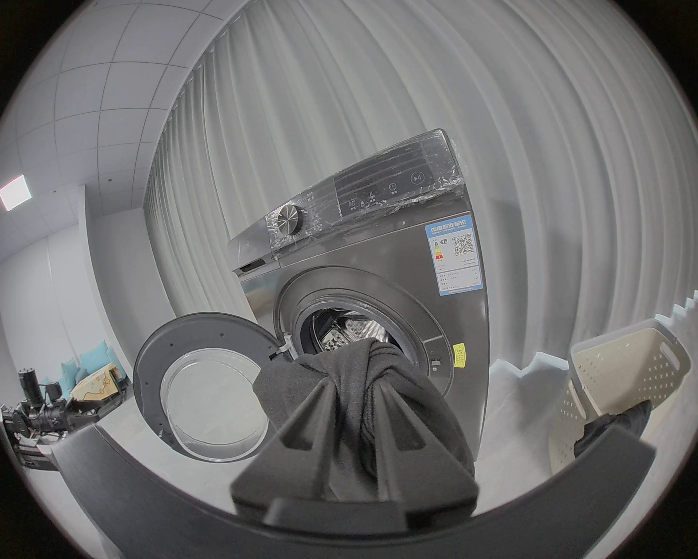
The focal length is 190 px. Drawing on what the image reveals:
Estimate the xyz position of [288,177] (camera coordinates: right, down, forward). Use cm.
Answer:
(-31.2, -52.8, 88.0)

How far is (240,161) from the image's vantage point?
88.6 centimetres

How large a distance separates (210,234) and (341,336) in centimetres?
130.0

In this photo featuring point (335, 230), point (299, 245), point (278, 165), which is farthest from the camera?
point (278, 165)

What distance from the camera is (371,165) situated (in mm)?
263

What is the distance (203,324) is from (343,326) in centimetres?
54.5

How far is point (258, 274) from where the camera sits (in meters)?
0.46

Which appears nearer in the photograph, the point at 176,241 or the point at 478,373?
the point at 478,373

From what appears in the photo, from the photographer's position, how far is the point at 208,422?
0.35 m

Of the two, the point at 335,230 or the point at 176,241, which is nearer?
the point at 335,230

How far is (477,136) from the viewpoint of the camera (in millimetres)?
468

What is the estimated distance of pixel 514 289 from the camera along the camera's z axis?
1.849ft

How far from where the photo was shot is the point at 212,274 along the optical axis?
142.3 centimetres

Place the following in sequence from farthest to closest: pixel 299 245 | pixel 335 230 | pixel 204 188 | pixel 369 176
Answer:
pixel 204 188 > pixel 299 245 > pixel 335 230 > pixel 369 176

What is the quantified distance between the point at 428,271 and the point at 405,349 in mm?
160

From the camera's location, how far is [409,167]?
0.776 ft

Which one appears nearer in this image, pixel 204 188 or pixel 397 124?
pixel 397 124

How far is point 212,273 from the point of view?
1.43m

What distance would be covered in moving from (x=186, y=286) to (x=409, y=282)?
260.4cm

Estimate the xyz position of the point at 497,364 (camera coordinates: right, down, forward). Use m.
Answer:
(0.690, 0.399, 0.689)

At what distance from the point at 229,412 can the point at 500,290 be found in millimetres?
993

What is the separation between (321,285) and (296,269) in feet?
0.20

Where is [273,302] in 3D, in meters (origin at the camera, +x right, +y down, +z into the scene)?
(-0.200, 0.061, 0.474)
